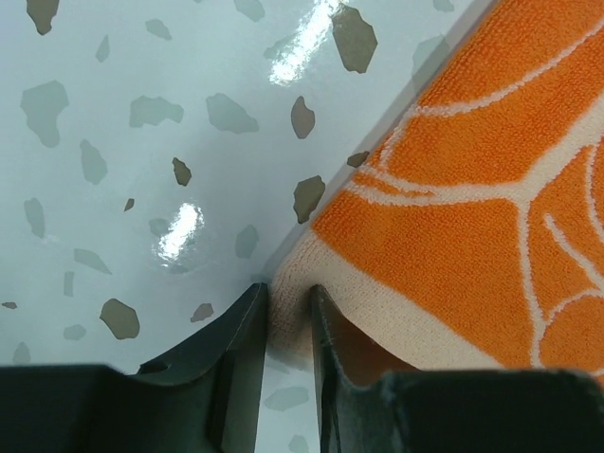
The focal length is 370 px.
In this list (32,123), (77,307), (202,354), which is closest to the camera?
(202,354)

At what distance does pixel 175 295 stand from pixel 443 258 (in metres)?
0.108

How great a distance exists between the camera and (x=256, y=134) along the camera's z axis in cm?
13.3

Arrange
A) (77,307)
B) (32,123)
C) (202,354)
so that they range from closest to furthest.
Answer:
(202,354) → (32,123) → (77,307)

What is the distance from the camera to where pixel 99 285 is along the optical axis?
0.146 metres

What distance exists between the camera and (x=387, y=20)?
125 mm

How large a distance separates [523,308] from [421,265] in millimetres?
51

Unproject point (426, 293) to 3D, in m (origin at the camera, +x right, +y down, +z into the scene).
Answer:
(0.051, 0.027, 0.150)

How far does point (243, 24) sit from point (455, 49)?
0.243ft

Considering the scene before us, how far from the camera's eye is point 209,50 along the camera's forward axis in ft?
0.409

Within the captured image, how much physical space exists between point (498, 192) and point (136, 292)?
14.7 cm

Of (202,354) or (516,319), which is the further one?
(516,319)

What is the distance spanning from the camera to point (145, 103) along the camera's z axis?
0.421ft

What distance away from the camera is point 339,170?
139 mm

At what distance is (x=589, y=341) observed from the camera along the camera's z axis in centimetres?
16.0

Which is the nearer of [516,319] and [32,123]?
[32,123]

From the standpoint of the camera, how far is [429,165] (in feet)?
0.448

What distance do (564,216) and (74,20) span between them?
19.0 centimetres

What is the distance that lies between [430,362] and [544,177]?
8.9cm

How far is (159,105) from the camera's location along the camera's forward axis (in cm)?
12.9

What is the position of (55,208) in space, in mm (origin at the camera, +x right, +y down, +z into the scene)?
(-91, -6, 137)

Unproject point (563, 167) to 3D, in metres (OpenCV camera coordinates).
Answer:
(0.100, -0.023, 0.138)
